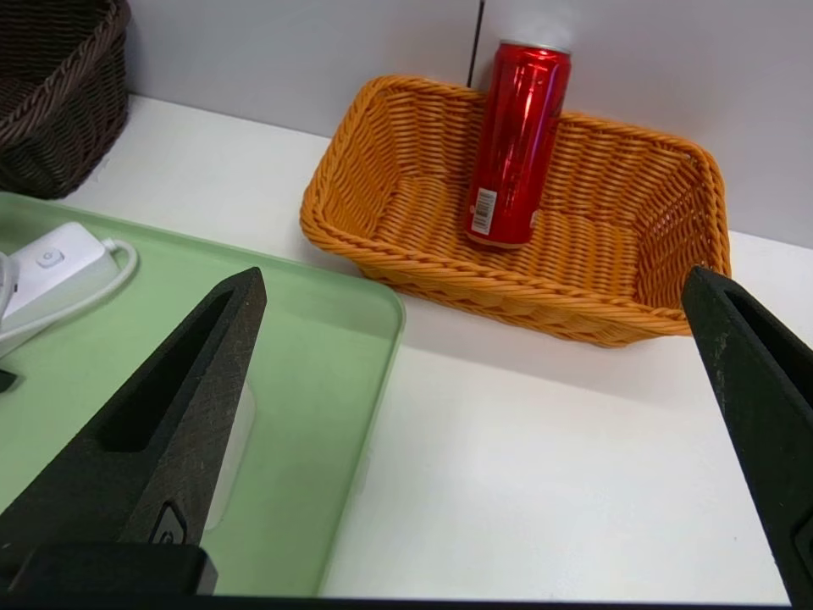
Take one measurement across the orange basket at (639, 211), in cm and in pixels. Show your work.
Physical span ≈ 29.7 cm
Edge pixels: (319, 162), (729, 265)
Apparent span = √((729 − 319)² + (265 − 162)²) = 423 px
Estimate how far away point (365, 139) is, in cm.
44.6
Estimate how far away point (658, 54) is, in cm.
41.1
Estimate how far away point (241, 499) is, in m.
0.35
